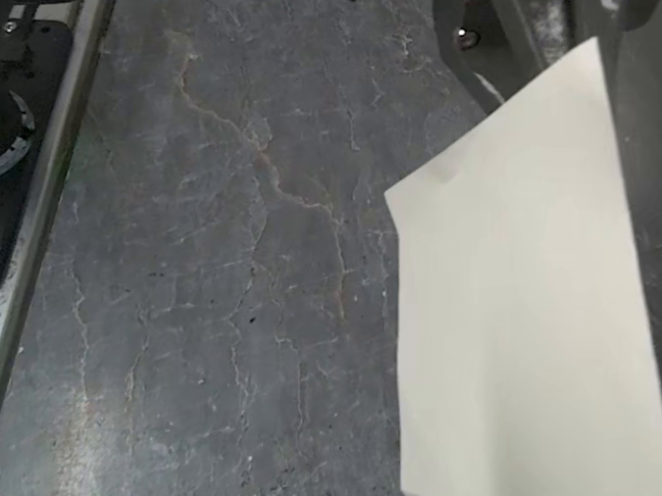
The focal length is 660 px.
Between pixel 341,354 and pixel 367,117, the one more in the foreground is pixel 341,354.
Between pixel 417,312 and pixel 284,223, the one more in the foreground is pixel 417,312.
Between pixel 30,412 and pixel 315,28, the one more in the foreground is pixel 30,412.
